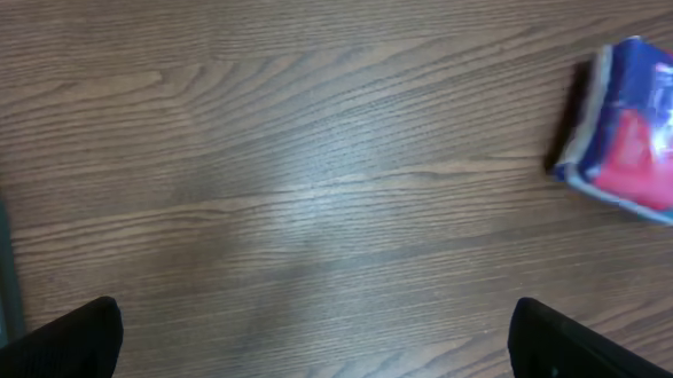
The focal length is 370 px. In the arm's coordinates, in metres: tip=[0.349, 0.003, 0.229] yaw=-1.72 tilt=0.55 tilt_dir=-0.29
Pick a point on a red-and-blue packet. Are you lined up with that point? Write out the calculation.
Red-and-blue packet: pixel (613, 164)
Spot straight below the gripper: (286, 248)
Gap right in the image ≈ 0.270 m
Gap up in the image ≈ 0.074 m
Image right, in the arm's axes = (cos(yaw), sin(yaw)) = (cos(-1.72), sin(-1.72)) = (-0.149, -0.989)
Image up, in the arm's axes = (-sin(yaw), cos(yaw)) = (0.989, -0.149)
Move = gap right × image right + gap up × image up = 0.270 × (-0.149, -0.989) + 0.074 × (0.989, -0.149) = (0.033, -0.278) m
Goal = tip + move = (0.349, 0.003) + (0.033, -0.278) = (0.382, -0.275) m
Length of the move = √(0.033² + (-0.278)²) = 0.280 m
Lined up (within 0.02 m)? 0.280 ≥ 0.02, so no
